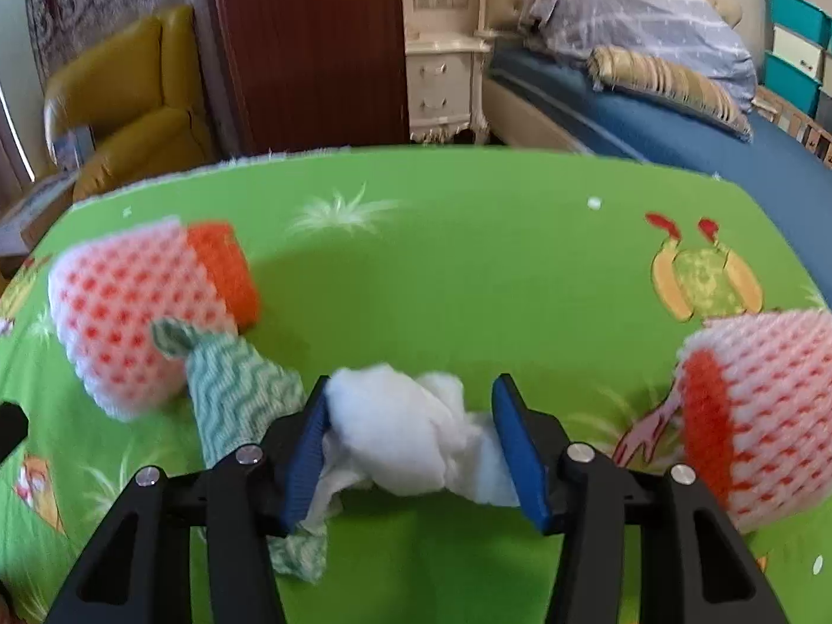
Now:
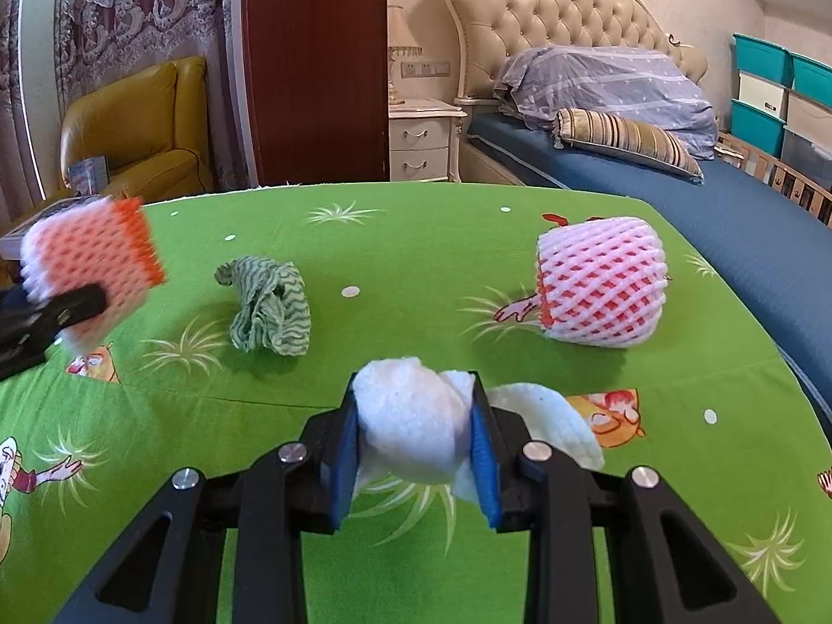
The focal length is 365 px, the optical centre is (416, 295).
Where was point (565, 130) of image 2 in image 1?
[604, 70]
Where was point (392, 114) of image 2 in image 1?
[407, 50]
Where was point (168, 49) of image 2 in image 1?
[151, 2]
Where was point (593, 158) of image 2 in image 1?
[637, 104]
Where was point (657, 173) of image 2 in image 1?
[705, 126]
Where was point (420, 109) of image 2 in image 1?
[437, 43]
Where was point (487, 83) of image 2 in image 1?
[511, 15]
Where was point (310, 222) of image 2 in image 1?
[299, 230]
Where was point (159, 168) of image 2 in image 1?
[145, 131]
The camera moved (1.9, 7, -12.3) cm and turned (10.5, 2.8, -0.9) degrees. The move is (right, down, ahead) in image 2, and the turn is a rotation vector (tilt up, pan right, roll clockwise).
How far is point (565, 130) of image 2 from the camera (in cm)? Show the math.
Same point in image 1: (604, 70)
Lens distortion: too large to triangulate
Estimated depth ~ 107.0 cm
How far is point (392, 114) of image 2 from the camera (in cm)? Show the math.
Same point in image 1: (407, 50)
Lens distortion: too large to triangulate
Estimated depth ~ 139.7 cm
